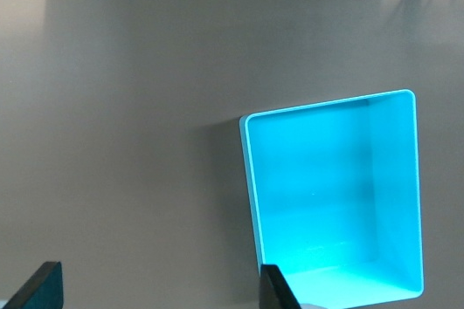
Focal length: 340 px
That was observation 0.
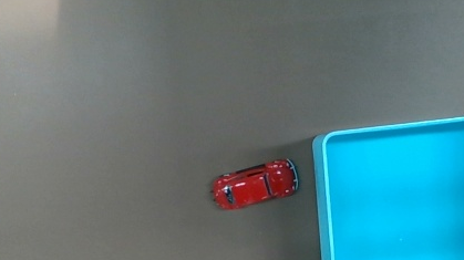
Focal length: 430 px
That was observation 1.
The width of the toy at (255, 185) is 4.4cm.
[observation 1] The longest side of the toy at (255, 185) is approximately 10.5cm.
